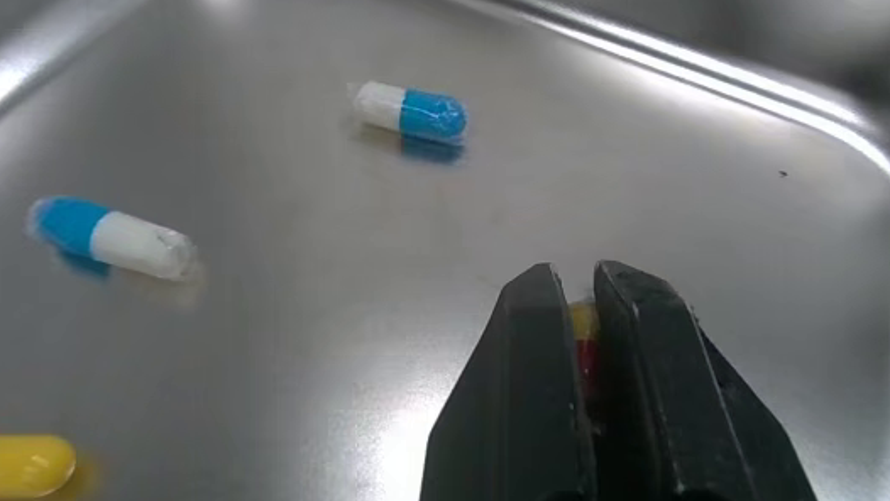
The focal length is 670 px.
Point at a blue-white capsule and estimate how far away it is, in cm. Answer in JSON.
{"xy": [430, 117], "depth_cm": 11.5}
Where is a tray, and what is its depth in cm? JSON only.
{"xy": [731, 100], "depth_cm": 13.3}
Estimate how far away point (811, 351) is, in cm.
10.2
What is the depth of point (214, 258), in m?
0.10
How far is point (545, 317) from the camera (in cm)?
8.0
